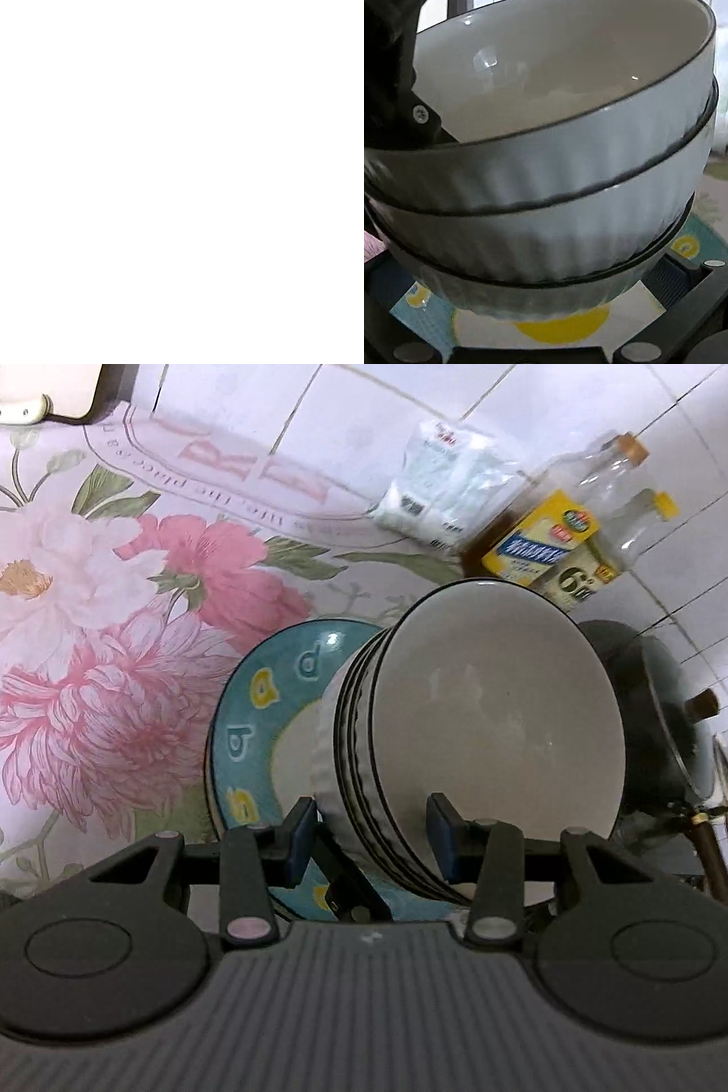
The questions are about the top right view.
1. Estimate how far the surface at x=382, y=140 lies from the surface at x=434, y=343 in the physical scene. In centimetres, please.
12.5cm.
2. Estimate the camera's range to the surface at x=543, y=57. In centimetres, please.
14.7cm.
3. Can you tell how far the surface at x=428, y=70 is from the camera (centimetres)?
13.9cm.
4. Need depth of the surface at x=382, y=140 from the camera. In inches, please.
3.6in.
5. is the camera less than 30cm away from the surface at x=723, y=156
No.
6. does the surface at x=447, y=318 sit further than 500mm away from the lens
No.
